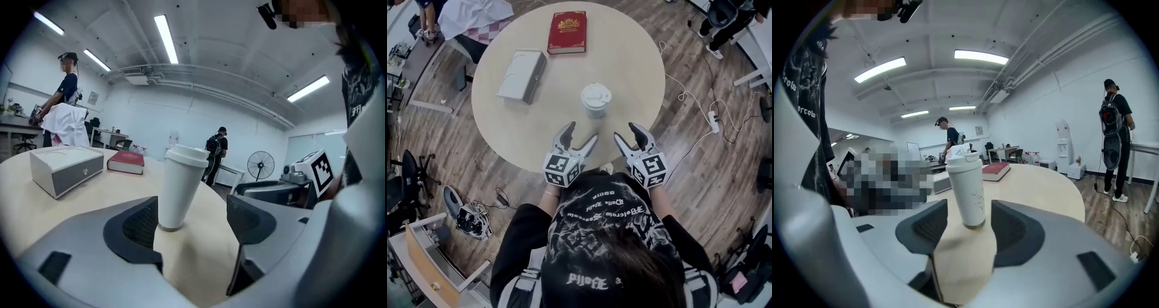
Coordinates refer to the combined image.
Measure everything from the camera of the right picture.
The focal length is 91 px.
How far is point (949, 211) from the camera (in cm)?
29.8
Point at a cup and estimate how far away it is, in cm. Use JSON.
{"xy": [966, 188], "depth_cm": 19.6}
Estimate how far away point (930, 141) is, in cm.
488.2
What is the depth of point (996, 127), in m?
4.760
